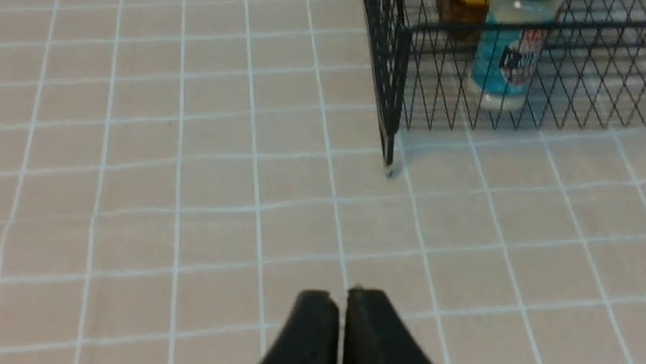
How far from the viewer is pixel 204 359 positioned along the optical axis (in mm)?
388

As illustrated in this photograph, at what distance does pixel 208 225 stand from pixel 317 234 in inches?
2.57

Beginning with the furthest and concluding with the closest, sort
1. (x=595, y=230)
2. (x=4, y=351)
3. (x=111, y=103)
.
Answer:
(x=111, y=103)
(x=595, y=230)
(x=4, y=351)

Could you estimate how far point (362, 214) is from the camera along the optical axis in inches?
17.57

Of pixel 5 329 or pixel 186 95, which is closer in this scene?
pixel 5 329

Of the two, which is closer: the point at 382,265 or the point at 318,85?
the point at 382,265

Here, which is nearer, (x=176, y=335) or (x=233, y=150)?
(x=176, y=335)

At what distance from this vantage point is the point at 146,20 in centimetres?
55.7

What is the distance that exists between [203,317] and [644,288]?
9.79 inches

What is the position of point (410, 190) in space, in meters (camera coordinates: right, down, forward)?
(0.055, 0.006, 0.458)

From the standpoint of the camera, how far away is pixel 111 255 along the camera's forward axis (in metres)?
0.43

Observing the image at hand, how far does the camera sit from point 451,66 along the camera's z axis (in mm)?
530

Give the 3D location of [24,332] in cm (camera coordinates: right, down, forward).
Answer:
(-15.9, 8.0, 39.7)

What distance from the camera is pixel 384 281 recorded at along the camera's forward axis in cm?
41.8

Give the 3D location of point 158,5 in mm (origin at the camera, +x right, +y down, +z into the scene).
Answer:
(-128, -137, 569)

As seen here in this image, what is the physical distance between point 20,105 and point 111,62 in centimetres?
6.9

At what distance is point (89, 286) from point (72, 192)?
0.229 feet

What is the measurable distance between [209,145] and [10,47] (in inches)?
7.10

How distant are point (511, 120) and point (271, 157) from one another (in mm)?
166

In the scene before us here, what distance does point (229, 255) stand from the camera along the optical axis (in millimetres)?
428

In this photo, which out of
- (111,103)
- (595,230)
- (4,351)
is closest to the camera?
(4,351)

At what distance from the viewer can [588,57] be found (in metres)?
0.50

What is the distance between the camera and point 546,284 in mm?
419
